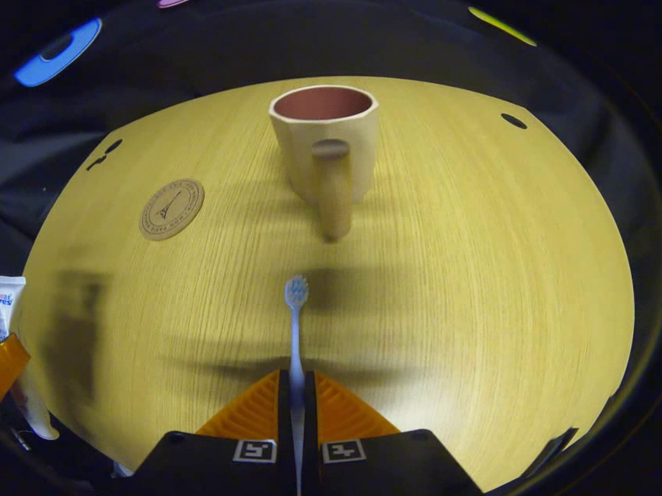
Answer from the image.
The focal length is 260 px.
- range to the coaster located at (173, 208): 246mm.
- the surface at (128, 182) z distance from camera: 291mm.
- camera range to the surface at (355, 297): 188mm.
- the surface at (367, 288) or the surface at (108, 142) farther away: The surface at (108, 142).
- depth of the surface at (244, 363): 165mm.
- the surface at (208, 96) range from camera: 418mm.
- estimated depth of the surface at (450, 301): 181mm.
